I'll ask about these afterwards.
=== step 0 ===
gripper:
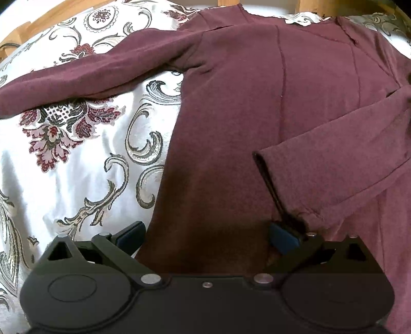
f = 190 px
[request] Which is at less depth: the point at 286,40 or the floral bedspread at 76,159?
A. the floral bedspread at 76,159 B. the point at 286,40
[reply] A.
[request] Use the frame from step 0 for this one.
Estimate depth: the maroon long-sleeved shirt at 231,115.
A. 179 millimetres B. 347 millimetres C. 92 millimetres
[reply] A.
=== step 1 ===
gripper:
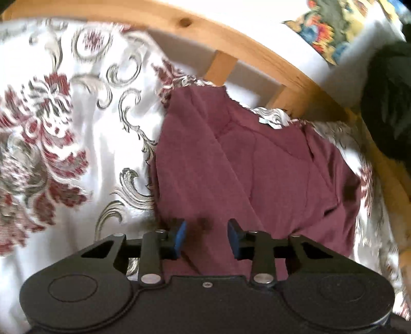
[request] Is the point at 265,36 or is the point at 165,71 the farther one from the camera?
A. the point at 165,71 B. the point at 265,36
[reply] B.
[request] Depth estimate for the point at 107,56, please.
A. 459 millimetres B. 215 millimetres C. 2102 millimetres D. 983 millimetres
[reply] B.
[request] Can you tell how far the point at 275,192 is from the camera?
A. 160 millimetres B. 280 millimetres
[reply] B.
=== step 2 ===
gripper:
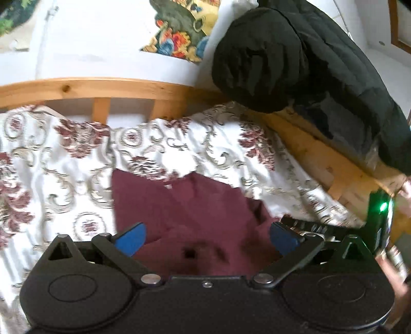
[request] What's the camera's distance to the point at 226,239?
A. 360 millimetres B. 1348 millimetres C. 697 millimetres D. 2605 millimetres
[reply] A.
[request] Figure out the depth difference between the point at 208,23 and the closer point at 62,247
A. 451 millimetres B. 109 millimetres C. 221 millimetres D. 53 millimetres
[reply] A.
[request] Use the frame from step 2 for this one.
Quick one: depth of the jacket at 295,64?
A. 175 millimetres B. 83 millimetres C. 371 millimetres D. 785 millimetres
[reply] C.
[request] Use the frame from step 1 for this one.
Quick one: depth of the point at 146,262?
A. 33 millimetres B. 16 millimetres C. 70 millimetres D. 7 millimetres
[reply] C.
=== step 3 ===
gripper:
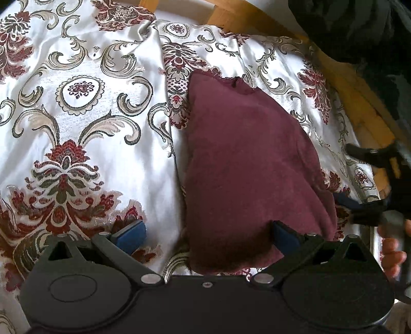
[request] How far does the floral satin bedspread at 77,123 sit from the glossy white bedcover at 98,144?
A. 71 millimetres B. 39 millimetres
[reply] B.
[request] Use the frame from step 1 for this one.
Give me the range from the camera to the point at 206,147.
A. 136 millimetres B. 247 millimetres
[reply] B.
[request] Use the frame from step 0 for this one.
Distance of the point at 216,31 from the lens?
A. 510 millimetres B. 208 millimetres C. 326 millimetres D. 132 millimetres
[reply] B.
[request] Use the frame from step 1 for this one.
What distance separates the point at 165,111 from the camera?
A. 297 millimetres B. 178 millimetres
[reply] A.
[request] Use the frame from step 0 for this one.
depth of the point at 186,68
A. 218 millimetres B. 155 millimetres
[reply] A.
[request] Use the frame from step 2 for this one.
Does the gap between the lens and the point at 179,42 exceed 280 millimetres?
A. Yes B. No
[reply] A.
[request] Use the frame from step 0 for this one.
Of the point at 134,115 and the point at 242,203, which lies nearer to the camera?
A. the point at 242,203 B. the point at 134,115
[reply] A.
